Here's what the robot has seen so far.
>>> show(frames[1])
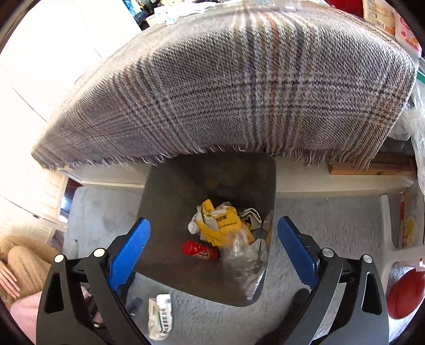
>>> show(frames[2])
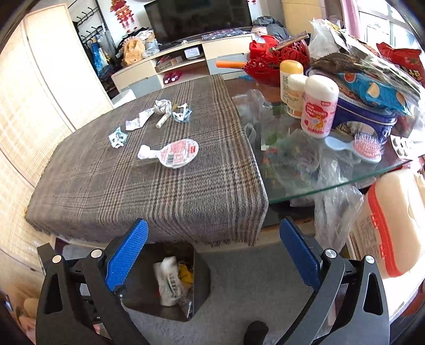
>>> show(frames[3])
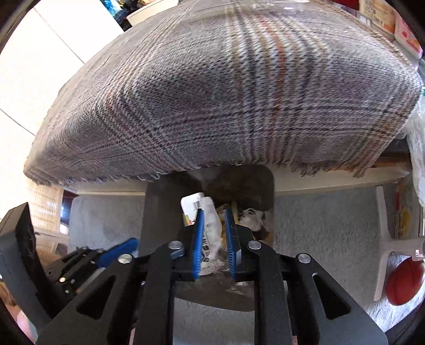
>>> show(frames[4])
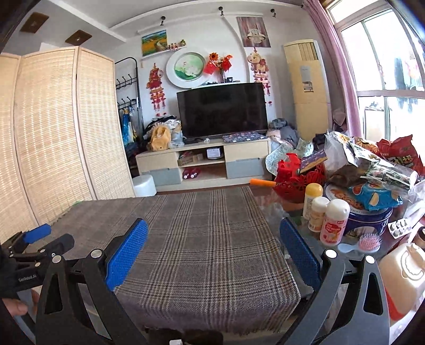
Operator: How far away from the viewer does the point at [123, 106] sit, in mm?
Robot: 2005
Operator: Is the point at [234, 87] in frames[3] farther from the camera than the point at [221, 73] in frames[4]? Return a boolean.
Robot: false
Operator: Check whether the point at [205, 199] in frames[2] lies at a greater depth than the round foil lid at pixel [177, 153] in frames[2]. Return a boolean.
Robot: false
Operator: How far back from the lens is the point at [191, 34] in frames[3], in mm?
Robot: 98
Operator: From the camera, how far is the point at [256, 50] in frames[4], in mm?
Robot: 1699
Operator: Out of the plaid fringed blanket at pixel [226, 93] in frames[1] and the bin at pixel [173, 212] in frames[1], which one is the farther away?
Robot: bin
